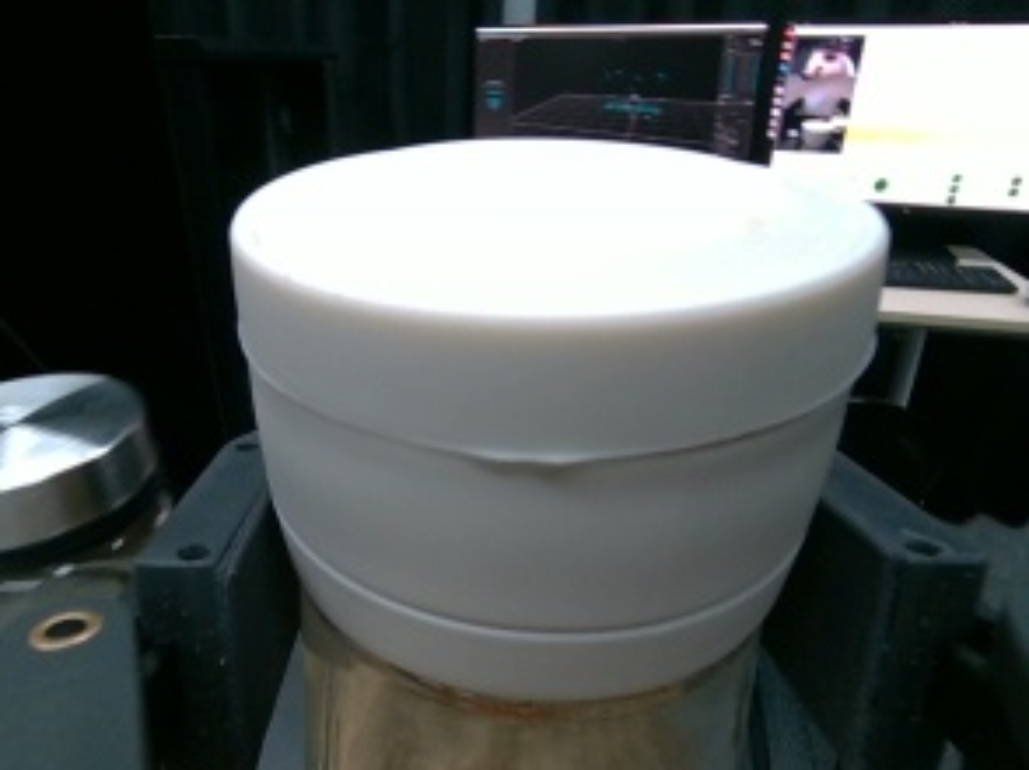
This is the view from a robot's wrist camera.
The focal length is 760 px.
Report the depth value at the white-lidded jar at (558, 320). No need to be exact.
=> It's about 5 centimetres away.
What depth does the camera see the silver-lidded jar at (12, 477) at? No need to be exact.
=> Its depth is about 21 centimetres.
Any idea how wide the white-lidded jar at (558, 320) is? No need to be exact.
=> Close to 5 centimetres.
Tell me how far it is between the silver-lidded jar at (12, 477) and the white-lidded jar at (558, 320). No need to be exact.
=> It comes to 20 centimetres.
